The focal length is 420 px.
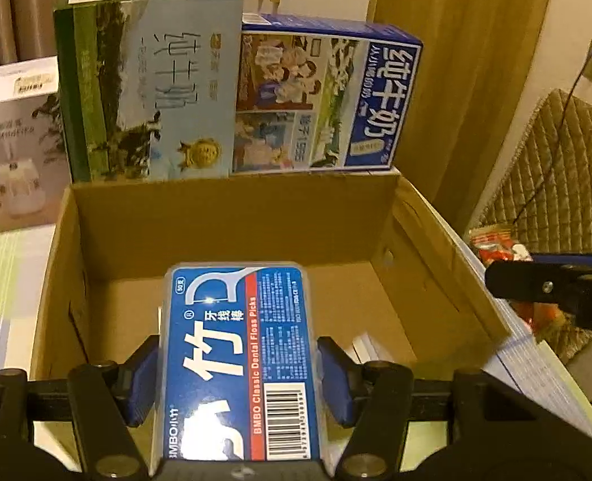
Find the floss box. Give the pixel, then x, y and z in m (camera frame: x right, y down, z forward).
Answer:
(239, 359), at (-0.017, 0.037, 0.128)

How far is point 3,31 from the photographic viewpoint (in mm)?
921

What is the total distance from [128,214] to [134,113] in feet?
0.445

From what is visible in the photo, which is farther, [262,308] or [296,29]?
[296,29]

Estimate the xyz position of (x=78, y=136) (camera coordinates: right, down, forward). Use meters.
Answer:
(-0.238, -0.117, 0.414)

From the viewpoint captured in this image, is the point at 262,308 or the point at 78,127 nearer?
the point at 262,308

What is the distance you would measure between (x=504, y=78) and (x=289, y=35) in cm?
60.8

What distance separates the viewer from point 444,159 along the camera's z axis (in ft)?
2.983

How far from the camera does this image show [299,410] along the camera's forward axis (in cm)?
12.0

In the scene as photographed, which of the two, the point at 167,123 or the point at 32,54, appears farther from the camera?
the point at 32,54

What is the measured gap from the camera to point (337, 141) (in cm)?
61.9

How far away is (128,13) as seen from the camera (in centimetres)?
35.1

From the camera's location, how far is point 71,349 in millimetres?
282

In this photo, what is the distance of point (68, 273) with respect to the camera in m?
0.296

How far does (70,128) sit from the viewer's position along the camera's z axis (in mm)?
403

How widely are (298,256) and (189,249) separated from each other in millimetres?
123

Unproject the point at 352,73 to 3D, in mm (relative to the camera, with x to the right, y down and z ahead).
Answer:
(82, -229, 550)

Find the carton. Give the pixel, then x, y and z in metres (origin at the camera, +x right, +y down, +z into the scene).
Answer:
[230,218], at (-0.063, -0.022, 0.406)

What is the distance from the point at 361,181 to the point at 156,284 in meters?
0.239
